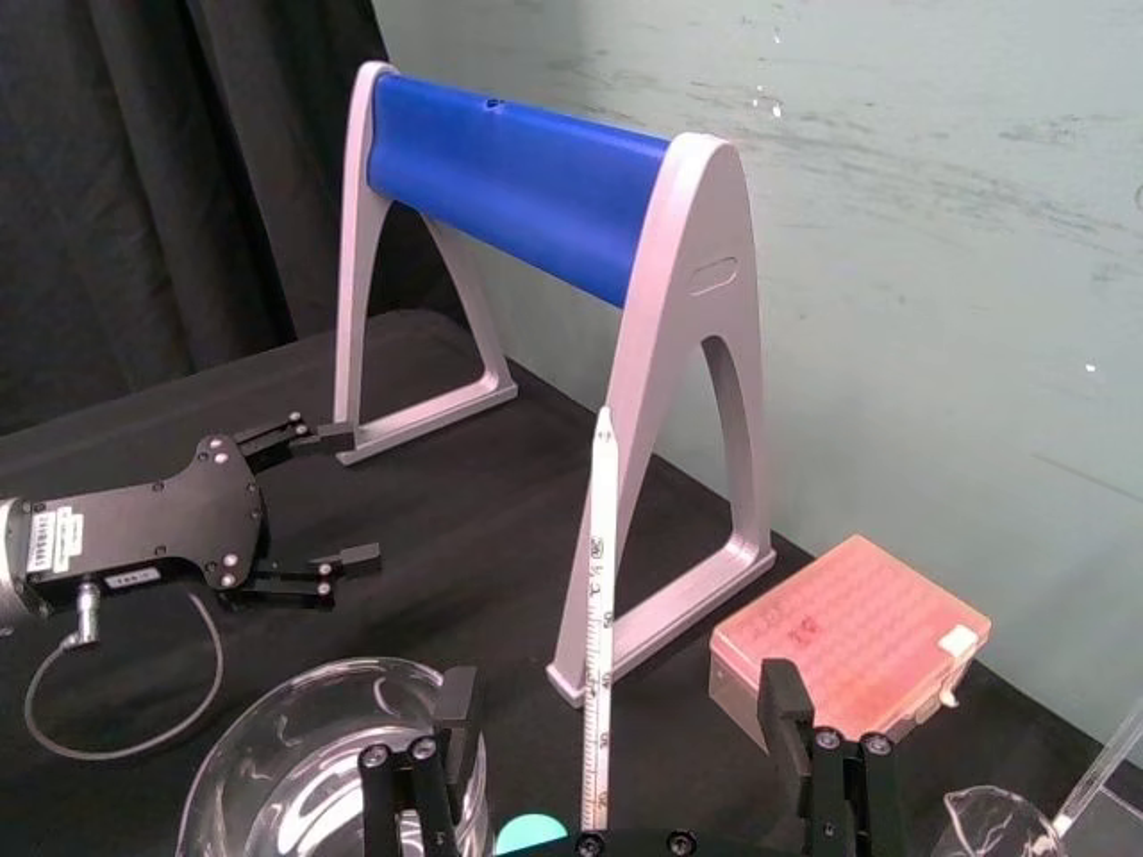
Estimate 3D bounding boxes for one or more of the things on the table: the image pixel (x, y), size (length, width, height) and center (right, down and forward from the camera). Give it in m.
1. red plastic box: [877, 645]; [0.114, 0.086, 0.054]; [0.140, 0.123, 0.354] m

